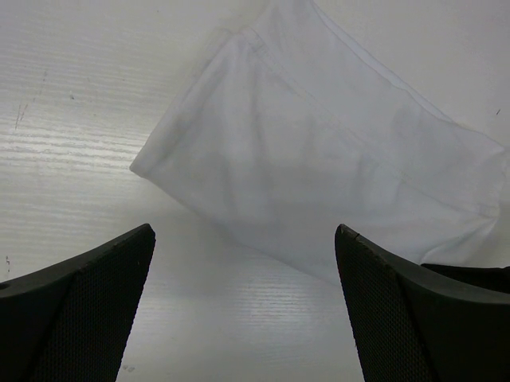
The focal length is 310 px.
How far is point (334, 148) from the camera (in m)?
0.28
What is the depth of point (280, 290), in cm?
27.8
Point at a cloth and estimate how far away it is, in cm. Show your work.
Position in the image: (295, 138)
Edge pixels: (270, 255), (395, 75)
Apparent span = sqrt((395 - 270)^2 + (255 - 75)^2) = 219 px
Actual span: about 20.7 cm
Depth = focal length * actual span / apparent span = 310 * 20.7 / 219 = 29.3 cm
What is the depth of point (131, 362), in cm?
24.7
